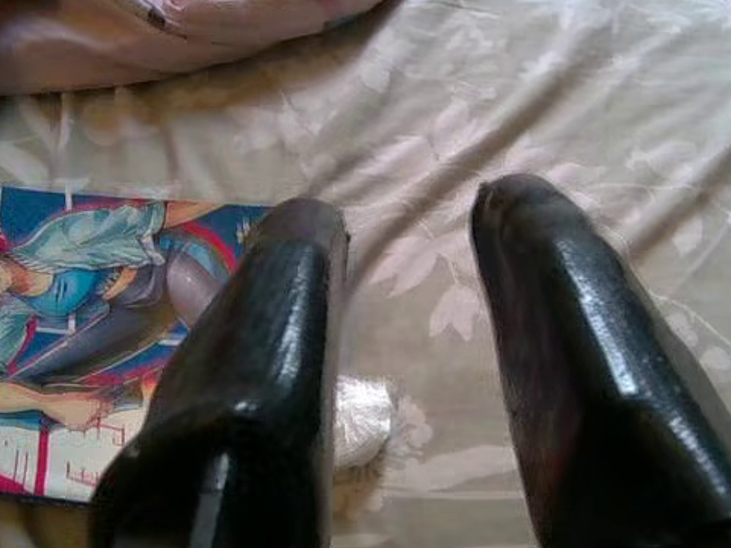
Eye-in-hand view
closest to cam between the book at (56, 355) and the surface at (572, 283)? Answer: Closer: the surface at (572, 283)
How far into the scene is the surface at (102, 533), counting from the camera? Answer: 6.9 centimetres or so.
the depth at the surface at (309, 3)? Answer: 37.7 centimetres from the camera.
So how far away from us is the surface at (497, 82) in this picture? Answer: 38.3 centimetres or so.
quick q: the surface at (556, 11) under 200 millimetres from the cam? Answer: nope
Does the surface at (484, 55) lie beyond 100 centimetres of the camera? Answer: nope
